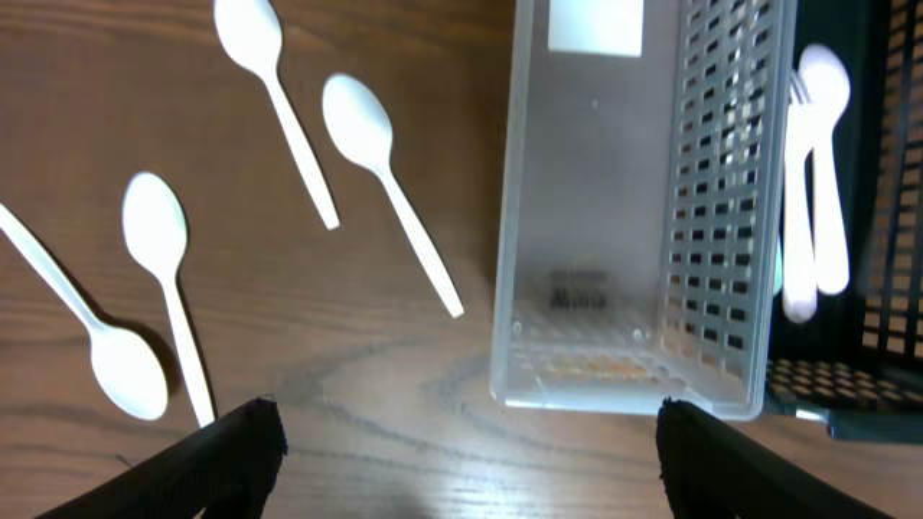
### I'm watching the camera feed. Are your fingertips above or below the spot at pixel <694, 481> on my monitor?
Above

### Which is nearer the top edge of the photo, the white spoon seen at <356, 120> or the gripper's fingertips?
The white spoon seen at <356, 120>

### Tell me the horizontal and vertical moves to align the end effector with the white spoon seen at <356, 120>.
Left: 6.8 cm, up: 2.2 cm

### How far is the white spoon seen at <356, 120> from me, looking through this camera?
29.2 cm

